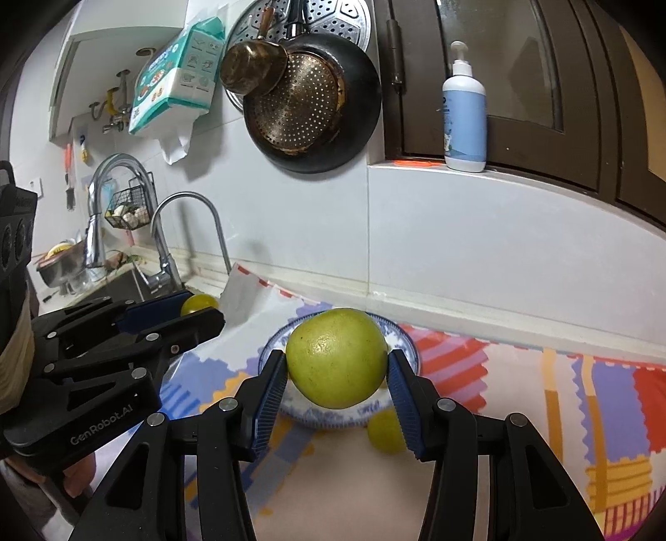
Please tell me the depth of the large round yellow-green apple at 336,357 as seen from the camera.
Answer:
9.8 cm
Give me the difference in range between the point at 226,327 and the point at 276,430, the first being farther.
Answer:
17.2 cm
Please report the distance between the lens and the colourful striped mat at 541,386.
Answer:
24.2 cm
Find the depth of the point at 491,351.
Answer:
31.5 cm
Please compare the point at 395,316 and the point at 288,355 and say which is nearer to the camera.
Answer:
The point at 288,355
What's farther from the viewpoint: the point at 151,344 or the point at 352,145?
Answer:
The point at 352,145
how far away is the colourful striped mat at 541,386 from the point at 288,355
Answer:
35.9 cm
